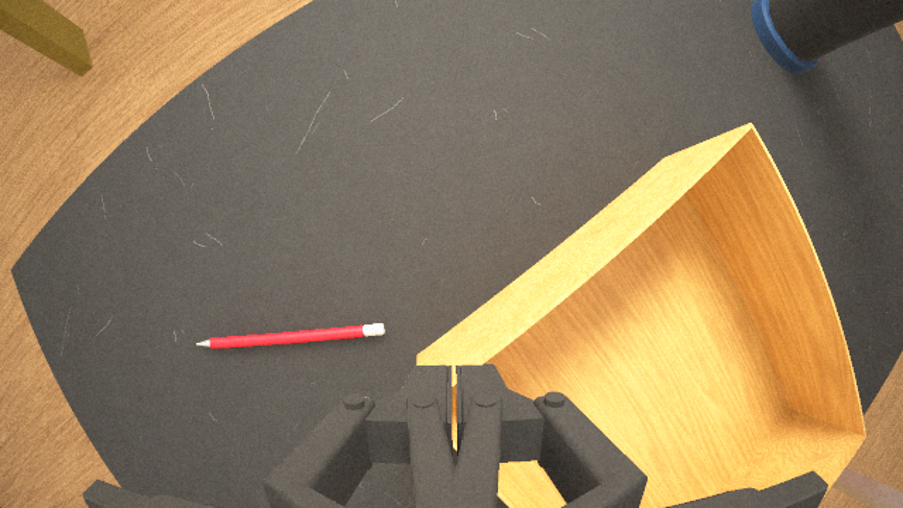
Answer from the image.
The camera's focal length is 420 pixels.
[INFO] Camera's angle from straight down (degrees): 5
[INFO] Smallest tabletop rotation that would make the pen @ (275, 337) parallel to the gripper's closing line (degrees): 6
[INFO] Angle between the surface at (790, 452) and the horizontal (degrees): 90
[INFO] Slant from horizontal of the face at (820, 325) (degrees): 90
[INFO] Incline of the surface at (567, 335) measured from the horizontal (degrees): 0
